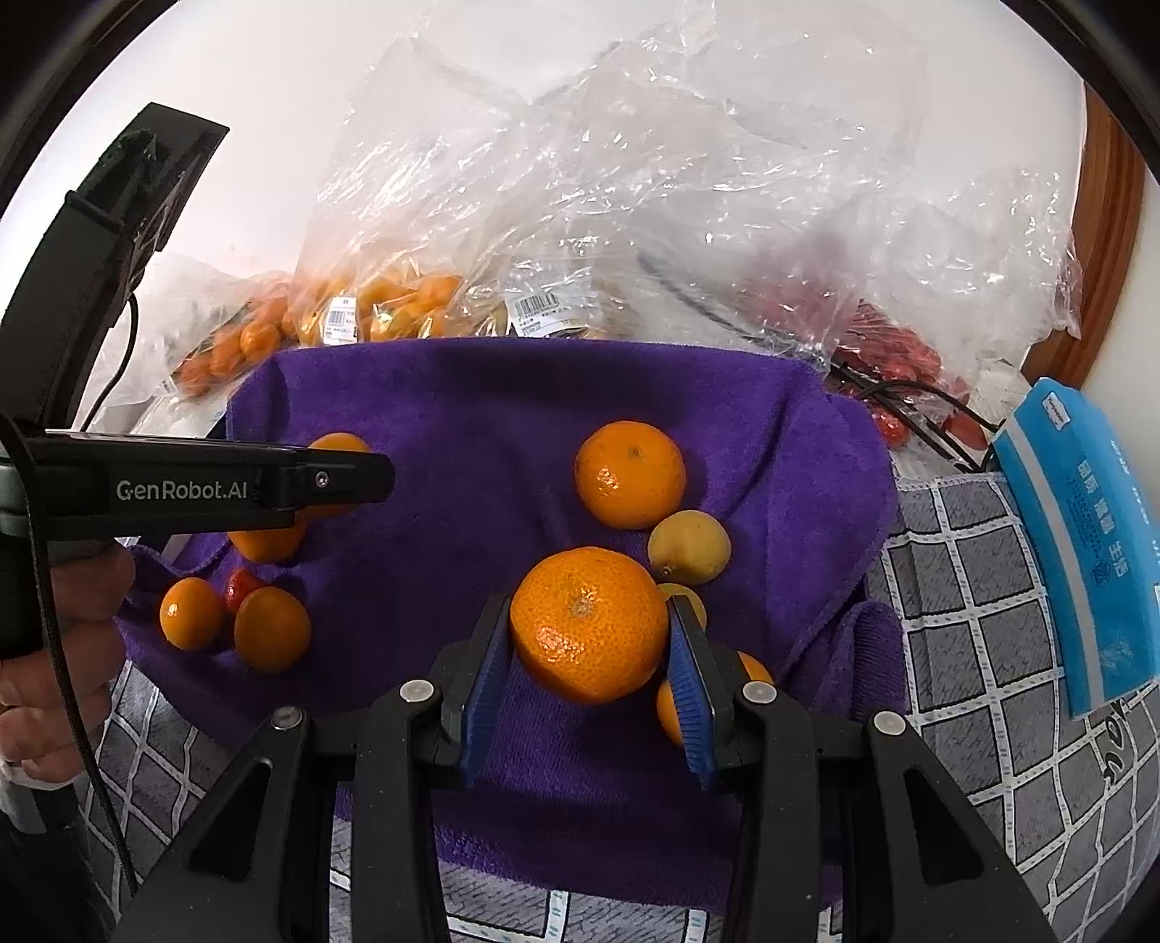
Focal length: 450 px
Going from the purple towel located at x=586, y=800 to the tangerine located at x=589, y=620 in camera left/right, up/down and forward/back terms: 0.1 cm right, 6.3 cm up and 1.2 cm back.
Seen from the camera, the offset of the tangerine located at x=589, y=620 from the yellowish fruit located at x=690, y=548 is 3.3 cm left, 1.1 cm down and 4.4 cm back.
